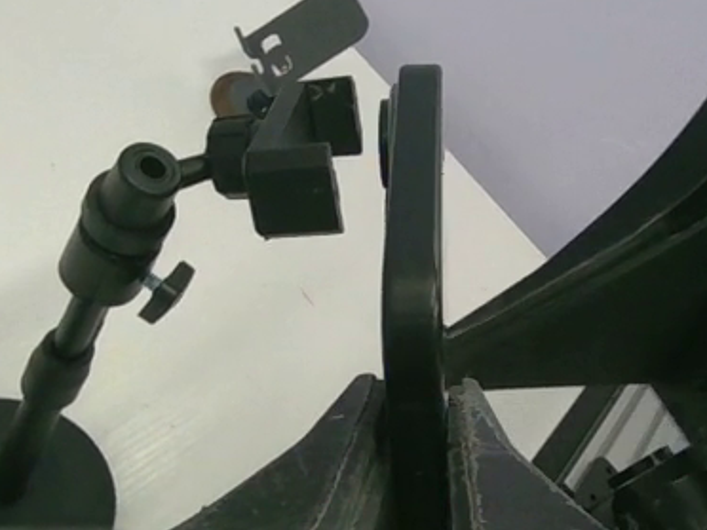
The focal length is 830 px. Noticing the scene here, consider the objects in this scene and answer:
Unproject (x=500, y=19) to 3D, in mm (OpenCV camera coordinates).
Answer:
(150, -246, 829)

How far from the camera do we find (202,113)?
2.272 feet

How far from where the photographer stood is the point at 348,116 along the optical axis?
284 millimetres

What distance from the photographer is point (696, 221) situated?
213mm

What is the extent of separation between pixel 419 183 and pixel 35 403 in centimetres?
27.1

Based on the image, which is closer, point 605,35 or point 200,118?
point 200,118

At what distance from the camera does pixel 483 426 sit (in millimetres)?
113

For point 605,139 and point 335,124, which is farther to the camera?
point 605,139

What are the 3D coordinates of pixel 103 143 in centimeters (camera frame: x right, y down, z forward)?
(-17.5, -8.6, 61.5)

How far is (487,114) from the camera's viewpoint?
87.1 centimetres

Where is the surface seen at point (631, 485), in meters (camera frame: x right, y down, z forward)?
(0.190, 0.150, 0.540)

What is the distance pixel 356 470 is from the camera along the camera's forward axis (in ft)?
0.33

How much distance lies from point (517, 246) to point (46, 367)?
1.896 feet

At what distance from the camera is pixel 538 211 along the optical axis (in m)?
0.87

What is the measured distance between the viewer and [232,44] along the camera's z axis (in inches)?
30.54

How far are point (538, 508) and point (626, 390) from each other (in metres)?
0.74

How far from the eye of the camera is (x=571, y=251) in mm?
222

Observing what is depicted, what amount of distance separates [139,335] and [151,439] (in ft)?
0.24

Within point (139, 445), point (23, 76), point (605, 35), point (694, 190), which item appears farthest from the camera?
point (605, 35)

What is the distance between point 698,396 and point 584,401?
524mm

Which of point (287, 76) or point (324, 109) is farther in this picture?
point (287, 76)

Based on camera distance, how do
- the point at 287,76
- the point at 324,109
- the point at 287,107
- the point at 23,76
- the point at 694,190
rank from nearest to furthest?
the point at 694,190 → the point at 287,107 → the point at 324,109 → the point at 23,76 → the point at 287,76

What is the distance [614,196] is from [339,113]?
0.61m
